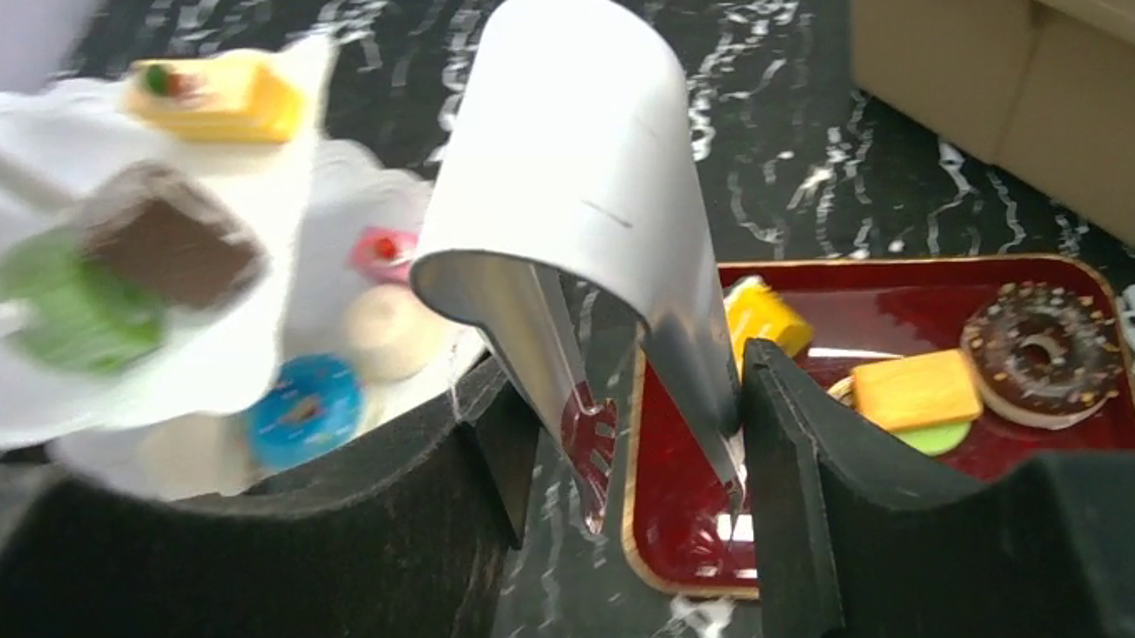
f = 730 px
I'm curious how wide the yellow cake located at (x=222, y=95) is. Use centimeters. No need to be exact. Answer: Looks like 4 cm.
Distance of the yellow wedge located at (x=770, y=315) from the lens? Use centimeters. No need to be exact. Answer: 35 cm or so.
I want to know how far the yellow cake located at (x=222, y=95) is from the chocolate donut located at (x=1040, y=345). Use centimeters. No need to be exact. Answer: About 39 cm.
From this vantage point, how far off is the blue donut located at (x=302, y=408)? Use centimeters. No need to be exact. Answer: 39 cm.
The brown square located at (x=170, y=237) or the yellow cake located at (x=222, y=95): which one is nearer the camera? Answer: Closer: the brown square
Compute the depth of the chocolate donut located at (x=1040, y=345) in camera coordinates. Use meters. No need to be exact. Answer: It's roughly 0.35 m from the lens.
